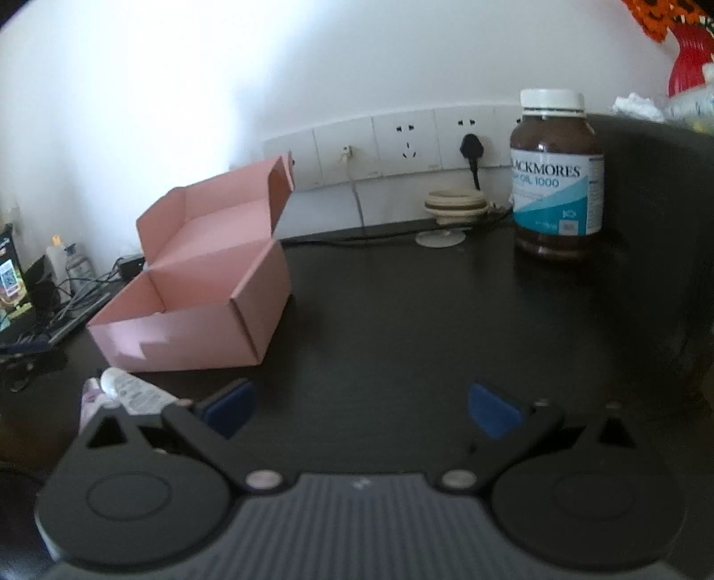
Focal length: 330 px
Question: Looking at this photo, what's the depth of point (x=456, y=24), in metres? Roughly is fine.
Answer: 0.31

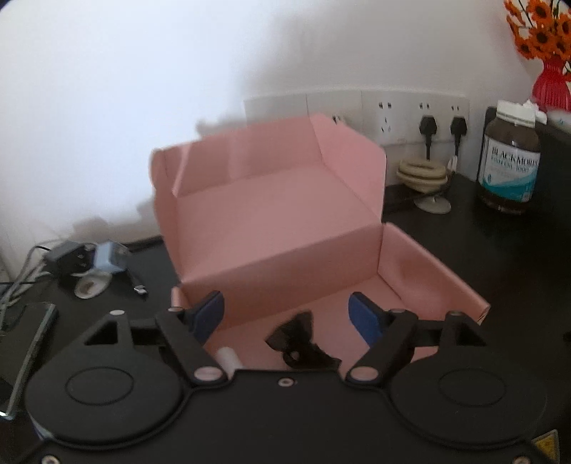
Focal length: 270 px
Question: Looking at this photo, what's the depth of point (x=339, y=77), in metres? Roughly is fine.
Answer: 0.33

